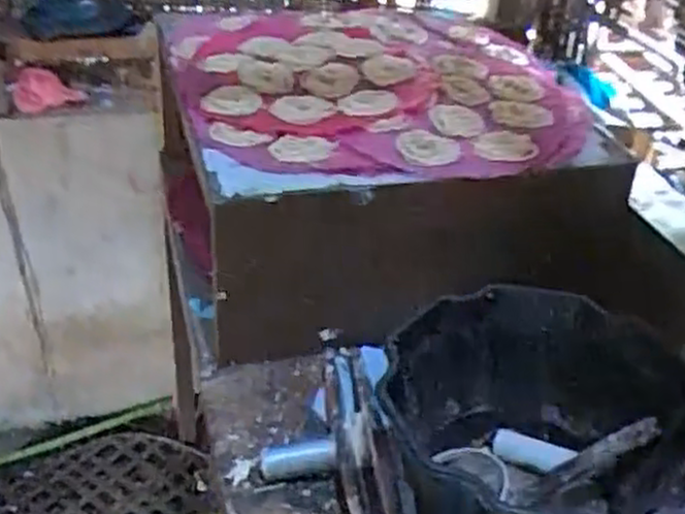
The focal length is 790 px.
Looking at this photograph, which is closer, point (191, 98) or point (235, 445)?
point (235, 445)

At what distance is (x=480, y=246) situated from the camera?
928 mm

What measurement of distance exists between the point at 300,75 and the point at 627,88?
81.0 centimetres

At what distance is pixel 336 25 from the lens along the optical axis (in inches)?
49.41

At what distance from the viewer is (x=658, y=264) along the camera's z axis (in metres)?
0.92

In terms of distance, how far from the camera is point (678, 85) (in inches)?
57.78

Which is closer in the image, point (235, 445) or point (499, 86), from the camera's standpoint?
point (235, 445)

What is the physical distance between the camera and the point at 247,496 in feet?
2.70

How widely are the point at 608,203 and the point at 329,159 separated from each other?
339 mm

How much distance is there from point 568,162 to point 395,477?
1.476 ft

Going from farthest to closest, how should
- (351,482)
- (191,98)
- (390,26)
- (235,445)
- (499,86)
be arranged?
1. (390,26)
2. (499,86)
3. (191,98)
4. (235,445)
5. (351,482)

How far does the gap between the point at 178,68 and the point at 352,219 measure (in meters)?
0.39

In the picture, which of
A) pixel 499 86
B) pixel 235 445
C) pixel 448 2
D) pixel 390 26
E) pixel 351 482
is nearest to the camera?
pixel 351 482

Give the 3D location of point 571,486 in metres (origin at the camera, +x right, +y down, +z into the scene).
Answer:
(0.216, 0.217, 0.746)

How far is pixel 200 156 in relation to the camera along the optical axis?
91.3cm

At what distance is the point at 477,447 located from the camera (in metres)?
0.83

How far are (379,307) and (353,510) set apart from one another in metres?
0.28

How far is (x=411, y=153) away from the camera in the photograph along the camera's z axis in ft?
3.11

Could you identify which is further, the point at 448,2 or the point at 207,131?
the point at 448,2

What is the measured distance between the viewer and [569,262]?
0.93 m

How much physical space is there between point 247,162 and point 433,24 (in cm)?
55.1

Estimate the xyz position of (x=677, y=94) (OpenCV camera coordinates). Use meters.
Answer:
(0.621, -0.301, 1.463)

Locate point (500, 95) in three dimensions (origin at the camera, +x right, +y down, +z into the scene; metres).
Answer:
(0.222, -0.226, 1.108)
